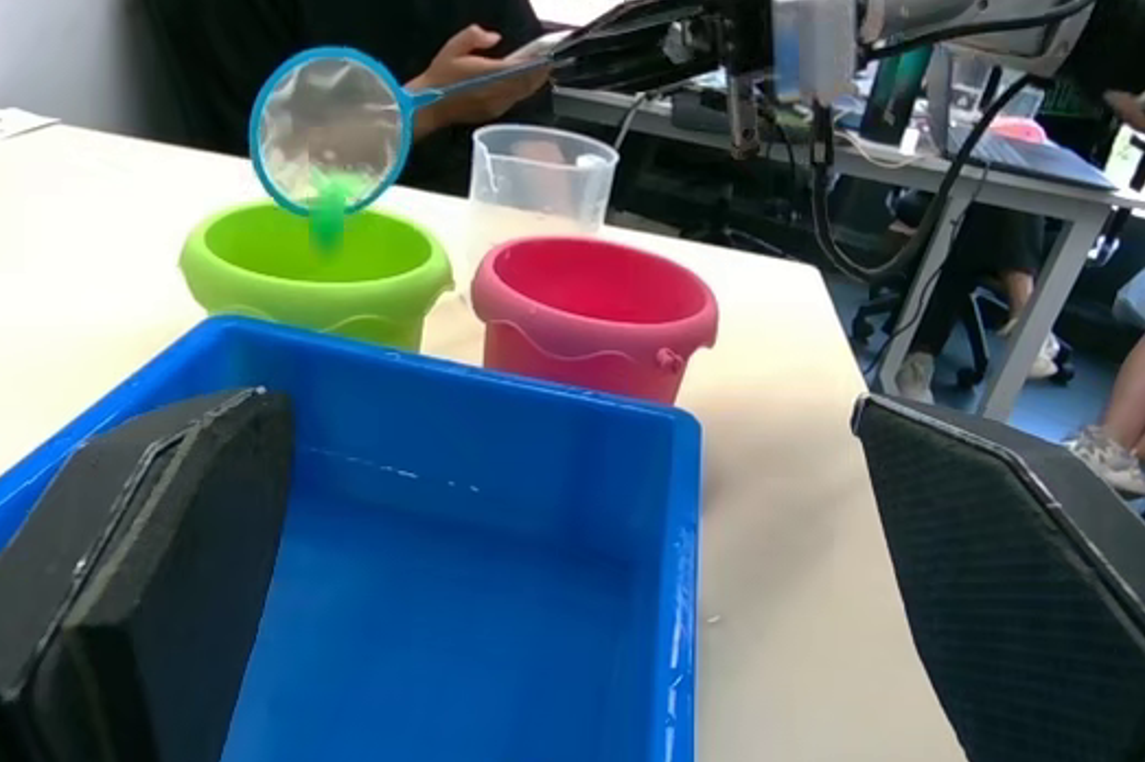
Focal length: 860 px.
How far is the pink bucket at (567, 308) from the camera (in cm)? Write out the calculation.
Physical size ≈ 10.4 cm
Opposite edges: (471, 289), (714, 338)
Size in pixels = √((714 − 471)² + (338 − 289)²) = 248 px
Distance = focal length × physical size ÷ size in pixels = 860 × 10.4 ÷ 248 = 36.1 cm
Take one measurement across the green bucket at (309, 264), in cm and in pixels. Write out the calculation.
Physical size ≈ 11.3 cm
Opposite edges: (186, 241), (444, 290)
Size in pixels = √((444 − 186)² + (290 − 241)²) = 263 px
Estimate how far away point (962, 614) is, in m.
0.08
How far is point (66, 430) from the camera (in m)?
0.27
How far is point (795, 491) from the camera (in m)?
0.43
